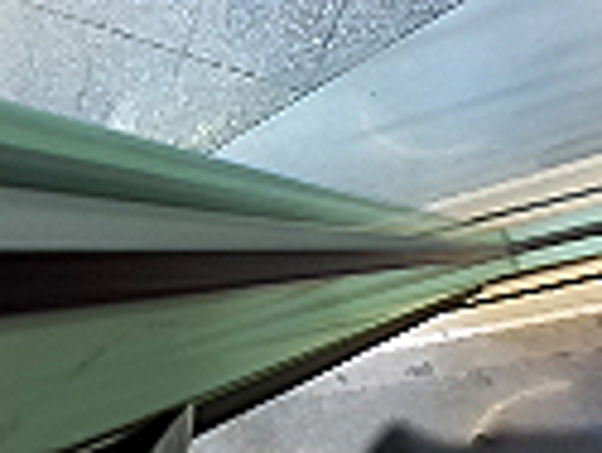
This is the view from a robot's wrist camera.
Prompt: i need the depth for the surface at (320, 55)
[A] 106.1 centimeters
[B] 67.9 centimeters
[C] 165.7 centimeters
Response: A

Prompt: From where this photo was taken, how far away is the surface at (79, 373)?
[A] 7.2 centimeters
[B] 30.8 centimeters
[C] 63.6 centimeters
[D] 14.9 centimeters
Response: D

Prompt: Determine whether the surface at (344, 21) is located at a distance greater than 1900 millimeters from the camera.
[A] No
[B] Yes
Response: A

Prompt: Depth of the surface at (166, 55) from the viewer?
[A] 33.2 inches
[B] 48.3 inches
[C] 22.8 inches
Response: B

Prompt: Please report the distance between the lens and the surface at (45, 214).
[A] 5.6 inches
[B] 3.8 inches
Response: A

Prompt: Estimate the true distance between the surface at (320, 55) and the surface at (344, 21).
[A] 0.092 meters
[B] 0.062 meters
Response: A

